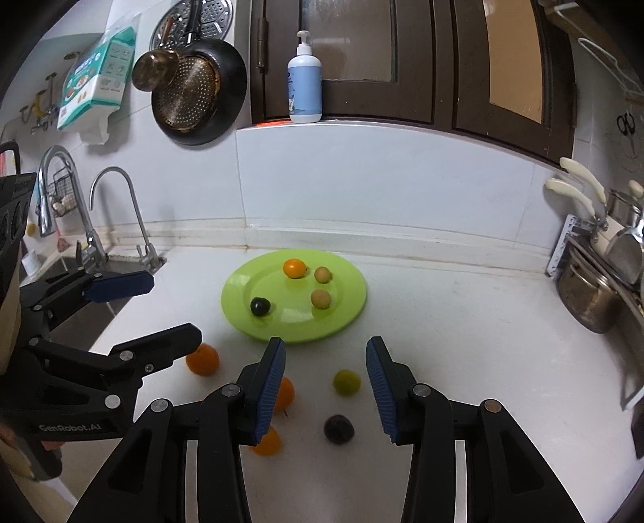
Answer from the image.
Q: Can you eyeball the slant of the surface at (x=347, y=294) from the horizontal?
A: 19°
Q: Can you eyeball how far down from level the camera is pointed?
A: 32°
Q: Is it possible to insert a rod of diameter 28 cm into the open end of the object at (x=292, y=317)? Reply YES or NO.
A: NO
